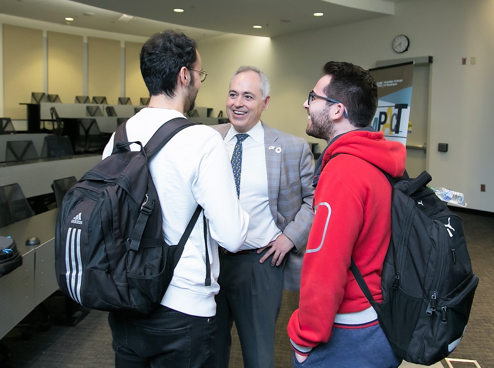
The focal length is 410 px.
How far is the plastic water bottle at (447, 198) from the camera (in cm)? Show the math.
Endpoints: (429, 187), (464, 198)
Real size ≈ 13.0 cm
Size in pixels = √((464 − 429)² + (198 − 187)²) = 37 px
Depth = focal length × real size ÷ size in pixels = 410 × 13.0 ÷ 37 = 144.1 cm
